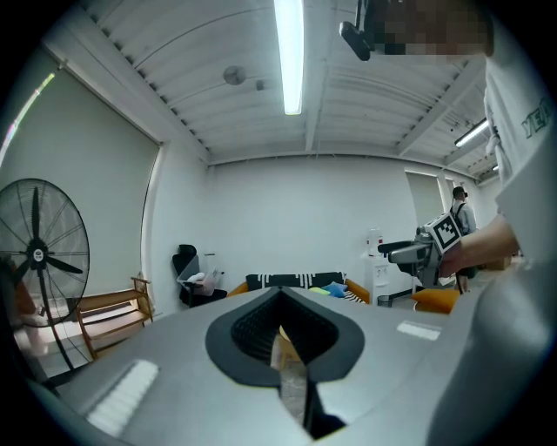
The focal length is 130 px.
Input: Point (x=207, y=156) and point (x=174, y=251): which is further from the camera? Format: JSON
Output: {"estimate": "point (x=207, y=156)"}
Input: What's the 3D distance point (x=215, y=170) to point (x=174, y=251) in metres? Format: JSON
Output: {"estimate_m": 1.74}
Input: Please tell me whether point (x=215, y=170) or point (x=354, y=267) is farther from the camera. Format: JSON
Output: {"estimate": "point (x=215, y=170)"}
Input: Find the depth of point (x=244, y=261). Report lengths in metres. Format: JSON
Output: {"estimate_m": 2.09}
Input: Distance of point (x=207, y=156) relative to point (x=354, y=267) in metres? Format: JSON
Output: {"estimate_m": 3.33}
